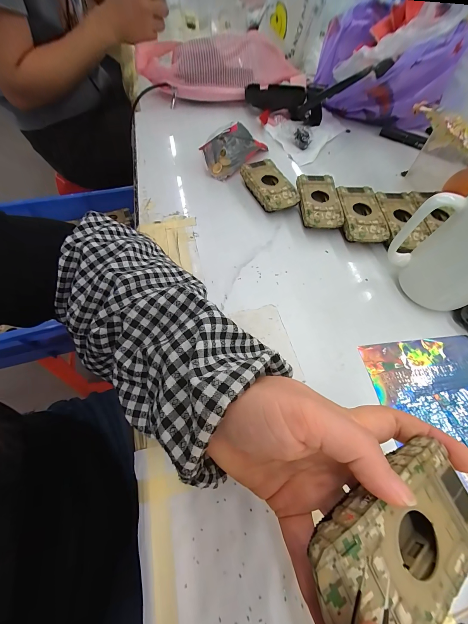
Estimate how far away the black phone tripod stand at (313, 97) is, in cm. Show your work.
Endpoints: (244, 94), (391, 67)
Actual span ≈ 26.4 cm
Span in pixels = sqrt((391 - 244)^2 + (94 - 67)^2) = 149 px
Focal length ≈ 250 px
Distance = focal length * actual span / span in pixels = 250 * 26.4 / 149 = 44.3 cm
